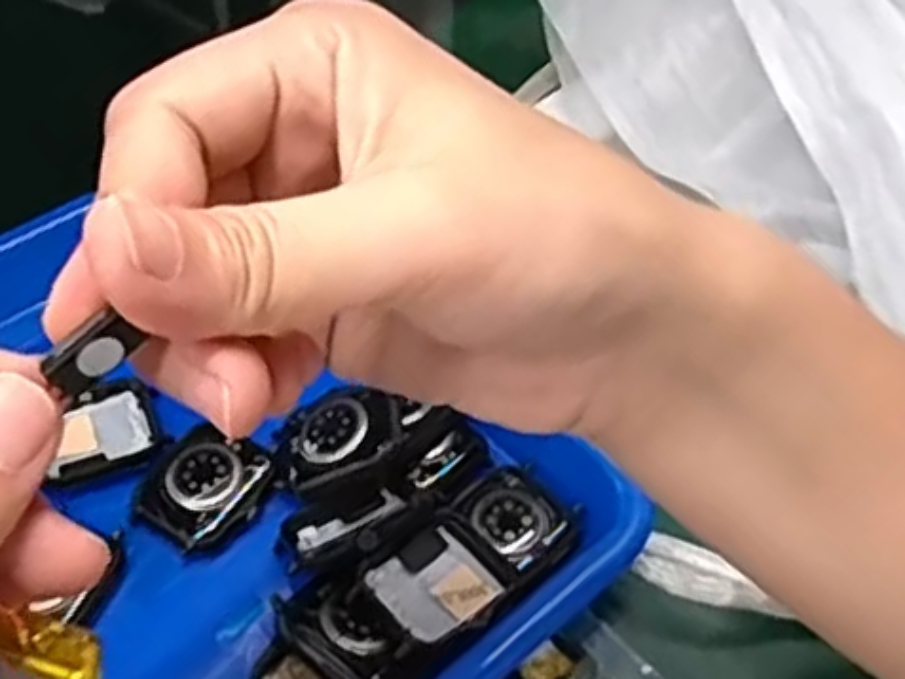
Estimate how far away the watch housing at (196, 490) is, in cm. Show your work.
Opposite edges: (252, 441), (175, 545)
Real size ≈ 4.2 cm
Apparent size = sqrt((252 - 175)^2 + (545 - 441)^2) = 129 px
Focal length ≈ 1120 px
Distance = focal length * real size / apparent size = 1120 * 4.2 / 129 = 36.5 cm
